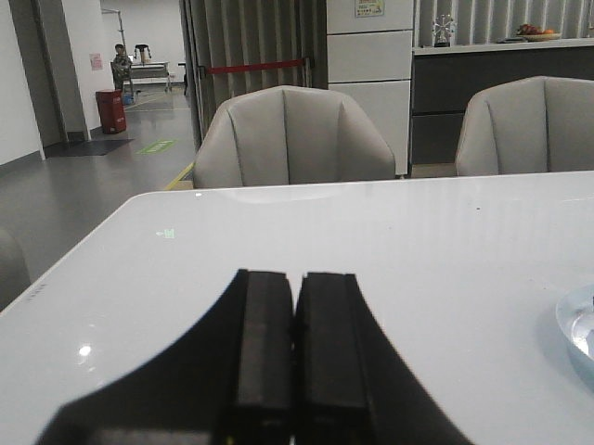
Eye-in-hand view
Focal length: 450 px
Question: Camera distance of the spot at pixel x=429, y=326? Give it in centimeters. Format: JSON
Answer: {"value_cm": 44.2}

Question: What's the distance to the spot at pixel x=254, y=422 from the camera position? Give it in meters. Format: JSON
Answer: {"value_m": 0.070}

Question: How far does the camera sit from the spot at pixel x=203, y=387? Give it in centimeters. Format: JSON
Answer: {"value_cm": 7.1}

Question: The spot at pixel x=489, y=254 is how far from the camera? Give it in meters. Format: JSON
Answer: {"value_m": 0.584}

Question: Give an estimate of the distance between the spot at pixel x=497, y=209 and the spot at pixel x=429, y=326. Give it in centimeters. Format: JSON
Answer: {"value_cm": 36.4}

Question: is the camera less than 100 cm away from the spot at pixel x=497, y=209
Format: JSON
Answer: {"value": true}

